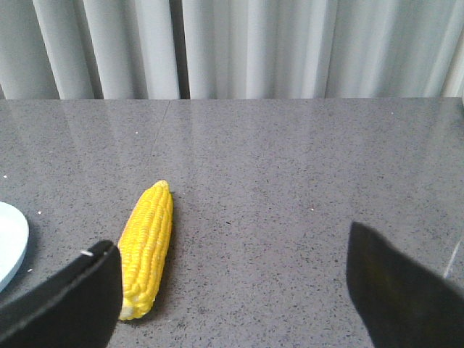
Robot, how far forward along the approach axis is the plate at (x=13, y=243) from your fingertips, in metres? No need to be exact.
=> 0.23
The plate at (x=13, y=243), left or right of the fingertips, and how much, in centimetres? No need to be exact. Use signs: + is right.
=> -24
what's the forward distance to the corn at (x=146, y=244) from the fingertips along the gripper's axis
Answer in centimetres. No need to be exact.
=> 19
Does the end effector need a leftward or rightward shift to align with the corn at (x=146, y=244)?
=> left
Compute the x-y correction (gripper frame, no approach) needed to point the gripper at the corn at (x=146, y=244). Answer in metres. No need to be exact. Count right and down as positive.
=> (-0.08, 0.12)
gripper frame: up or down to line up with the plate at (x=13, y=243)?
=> down
